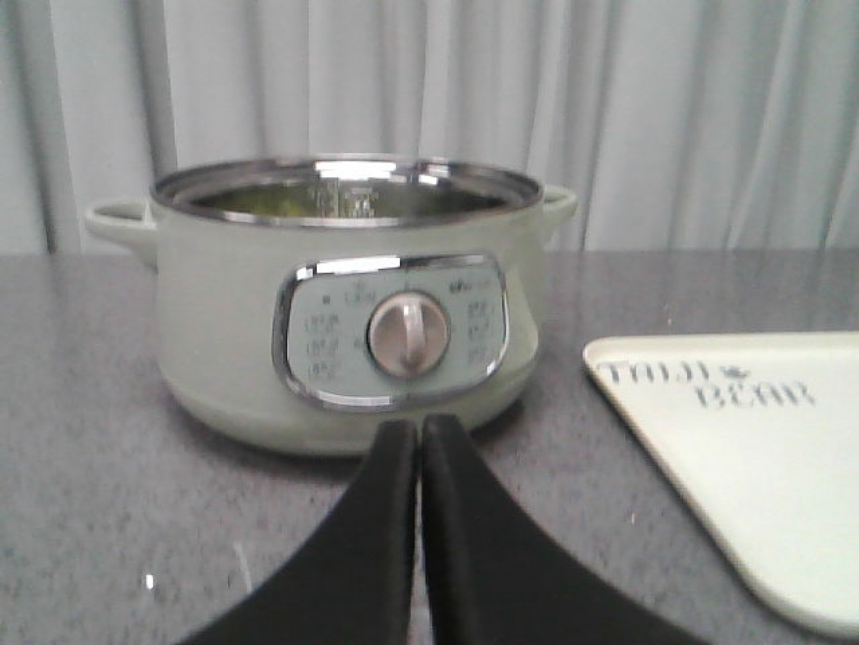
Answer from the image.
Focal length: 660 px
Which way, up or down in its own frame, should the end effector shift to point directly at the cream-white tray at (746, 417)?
Down.

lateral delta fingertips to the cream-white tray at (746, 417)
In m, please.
Right: 0.209 m.

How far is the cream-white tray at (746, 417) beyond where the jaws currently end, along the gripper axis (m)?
Approximately 0.252 m.

